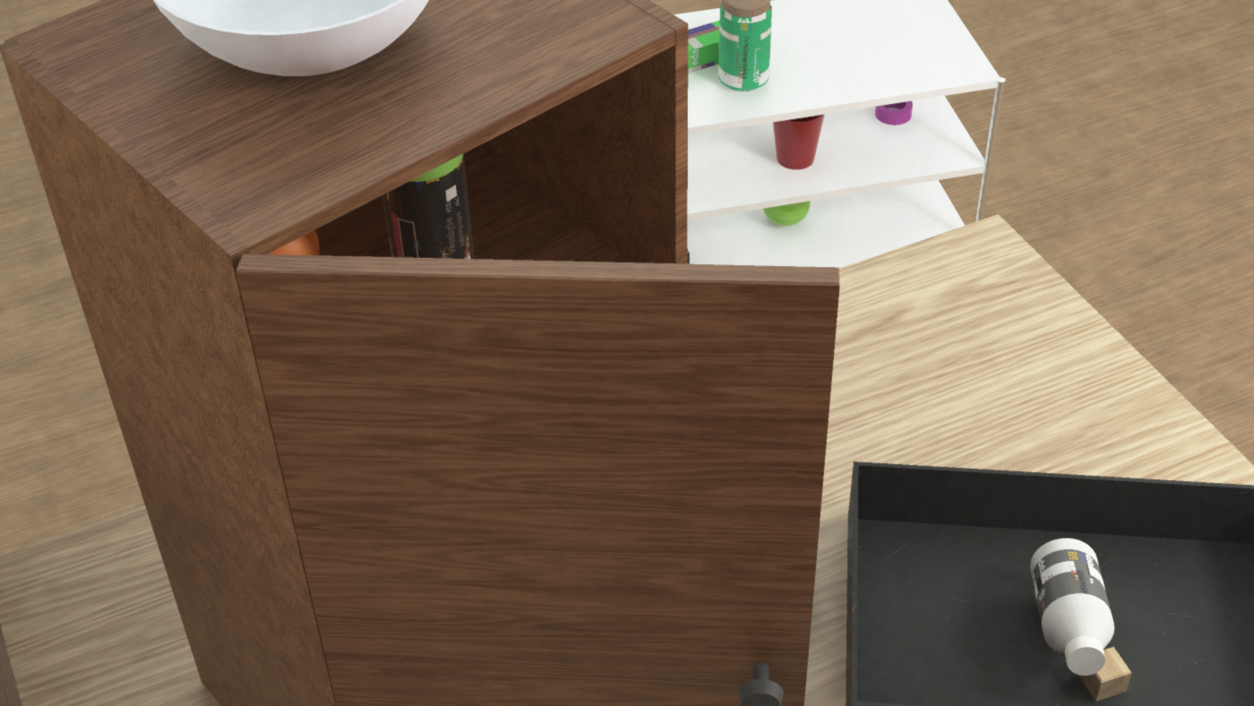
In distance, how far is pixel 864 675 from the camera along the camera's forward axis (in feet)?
4.793

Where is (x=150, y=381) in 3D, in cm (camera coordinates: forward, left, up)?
(113.0, 31.0, -1.8)

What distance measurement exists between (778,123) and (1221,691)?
109.6 centimetres

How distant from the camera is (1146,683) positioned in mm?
1450

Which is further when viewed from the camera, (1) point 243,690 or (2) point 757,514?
(1) point 243,690

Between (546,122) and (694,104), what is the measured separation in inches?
42.03

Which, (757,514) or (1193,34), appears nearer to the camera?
(757,514)

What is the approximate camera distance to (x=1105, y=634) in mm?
1407

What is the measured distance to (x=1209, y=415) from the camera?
281.2cm

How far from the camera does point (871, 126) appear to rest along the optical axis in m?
2.438

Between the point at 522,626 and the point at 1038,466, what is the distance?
725 mm

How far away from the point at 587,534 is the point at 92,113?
1.212 feet

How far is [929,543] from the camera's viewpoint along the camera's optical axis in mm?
1564

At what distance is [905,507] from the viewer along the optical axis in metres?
1.569

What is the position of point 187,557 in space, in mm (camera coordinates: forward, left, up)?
(1291, 327, -152)

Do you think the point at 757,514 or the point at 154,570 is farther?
the point at 154,570

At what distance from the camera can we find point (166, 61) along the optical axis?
1.019m
